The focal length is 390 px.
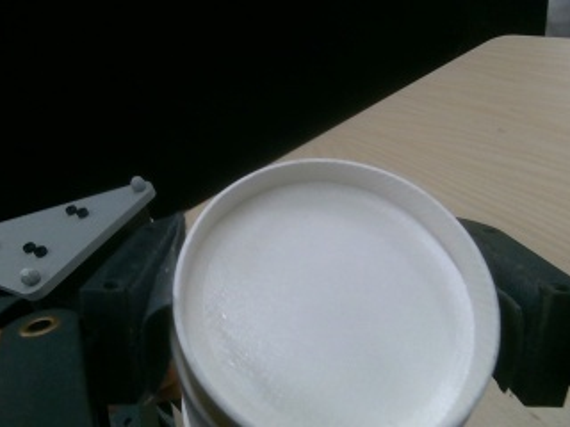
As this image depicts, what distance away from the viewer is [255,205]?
0.279 ft

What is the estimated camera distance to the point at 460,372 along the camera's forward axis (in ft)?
0.227

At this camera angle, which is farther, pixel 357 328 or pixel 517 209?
pixel 517 209

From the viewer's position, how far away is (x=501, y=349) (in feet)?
0.267

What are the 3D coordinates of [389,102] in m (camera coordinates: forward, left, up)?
(0.553, -0.148, 0.158)

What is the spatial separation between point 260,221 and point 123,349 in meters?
0.036

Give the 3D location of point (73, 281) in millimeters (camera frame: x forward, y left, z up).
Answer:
(144, 80, -26)

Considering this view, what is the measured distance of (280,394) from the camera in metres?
0.068

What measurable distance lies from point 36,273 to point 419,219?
0.414 feet

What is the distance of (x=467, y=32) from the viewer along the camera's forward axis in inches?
51.57

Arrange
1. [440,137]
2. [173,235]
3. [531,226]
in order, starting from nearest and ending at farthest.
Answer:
[173,235] → [531,226] → [440,137]

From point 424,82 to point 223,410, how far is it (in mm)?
581

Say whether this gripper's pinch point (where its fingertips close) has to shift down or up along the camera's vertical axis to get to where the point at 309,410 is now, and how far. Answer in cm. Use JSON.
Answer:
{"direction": "down", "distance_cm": 2.7}

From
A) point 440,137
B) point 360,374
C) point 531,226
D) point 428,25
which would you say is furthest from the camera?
point 428,25

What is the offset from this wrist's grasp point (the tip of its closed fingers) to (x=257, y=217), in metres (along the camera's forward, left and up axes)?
(-0.029, 0.013, 0.006)

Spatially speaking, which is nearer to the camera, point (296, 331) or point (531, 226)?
point (296, 331)

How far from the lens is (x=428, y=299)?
7.7 centimetres

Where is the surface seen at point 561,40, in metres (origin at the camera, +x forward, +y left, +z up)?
(0.519, -0.369, 0.232)

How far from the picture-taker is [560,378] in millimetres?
75

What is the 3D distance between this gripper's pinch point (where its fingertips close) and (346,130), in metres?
0.441

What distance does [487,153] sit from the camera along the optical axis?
0.388 meters

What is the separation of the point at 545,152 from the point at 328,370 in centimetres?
38.1

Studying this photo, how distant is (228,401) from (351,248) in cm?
3.8

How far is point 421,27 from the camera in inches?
44.64

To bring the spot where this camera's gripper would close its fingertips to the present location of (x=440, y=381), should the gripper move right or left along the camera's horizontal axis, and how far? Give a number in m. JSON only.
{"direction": "right", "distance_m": 0.021}

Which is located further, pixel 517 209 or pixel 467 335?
pixel 517 209

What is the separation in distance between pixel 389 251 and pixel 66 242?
0.121 meters
